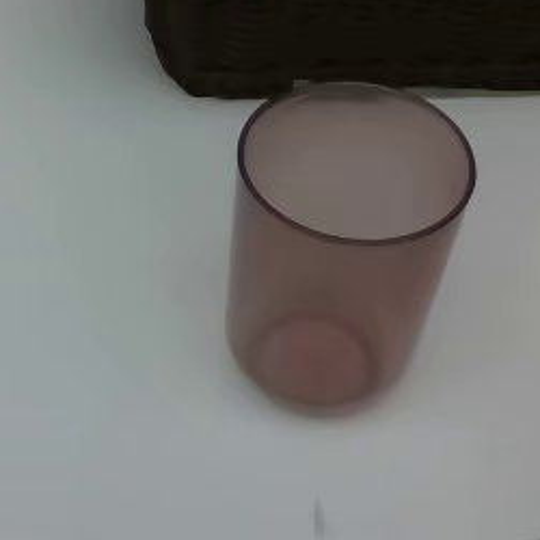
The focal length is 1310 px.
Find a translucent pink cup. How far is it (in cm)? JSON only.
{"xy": [357, 173], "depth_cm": 40.7}
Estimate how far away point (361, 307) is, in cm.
38.6
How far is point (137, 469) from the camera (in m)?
0.425
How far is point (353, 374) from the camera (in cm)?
41.5
